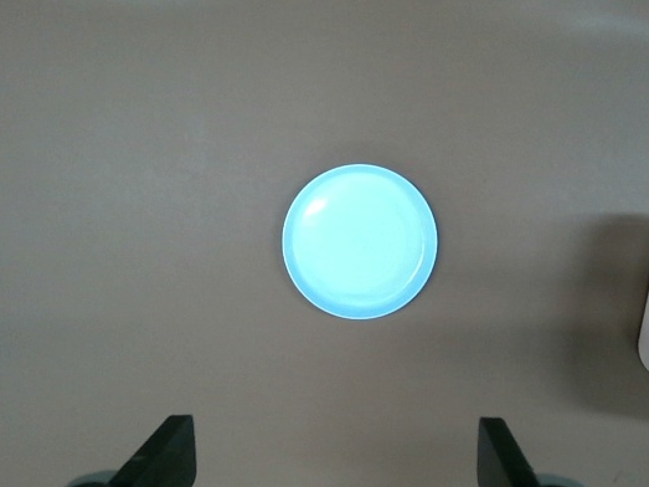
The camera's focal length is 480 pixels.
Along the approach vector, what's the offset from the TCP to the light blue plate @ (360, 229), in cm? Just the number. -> 43.2
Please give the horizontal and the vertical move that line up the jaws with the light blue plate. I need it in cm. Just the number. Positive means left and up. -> (-0.2, 6.5)
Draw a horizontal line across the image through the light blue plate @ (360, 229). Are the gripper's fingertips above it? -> no
